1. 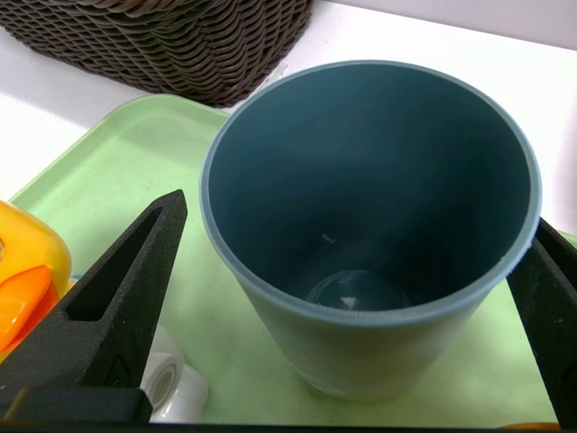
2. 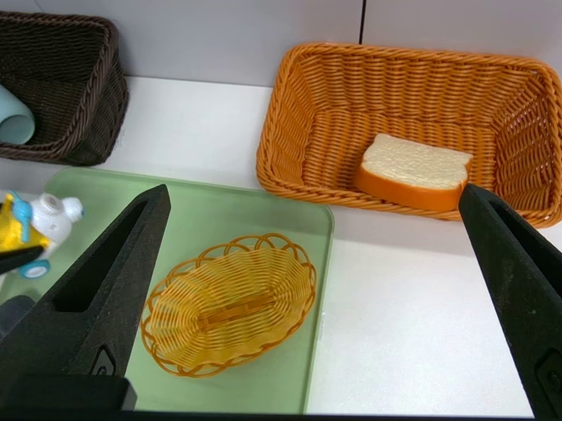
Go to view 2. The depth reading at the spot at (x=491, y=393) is 14 inches.
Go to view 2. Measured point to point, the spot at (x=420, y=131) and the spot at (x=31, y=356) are 19 inches apart.
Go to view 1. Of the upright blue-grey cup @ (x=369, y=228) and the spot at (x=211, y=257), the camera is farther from the spot at (x=211, y=257).
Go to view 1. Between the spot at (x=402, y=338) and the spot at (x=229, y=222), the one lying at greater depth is the spot at (x=229, y=222).
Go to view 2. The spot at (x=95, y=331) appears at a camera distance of 3 inches.
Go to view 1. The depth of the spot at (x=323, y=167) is 5 inches.
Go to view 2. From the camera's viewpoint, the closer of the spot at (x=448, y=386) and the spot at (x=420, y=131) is the spot at (x=448, y=386).
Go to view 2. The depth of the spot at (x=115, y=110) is 20 inches.
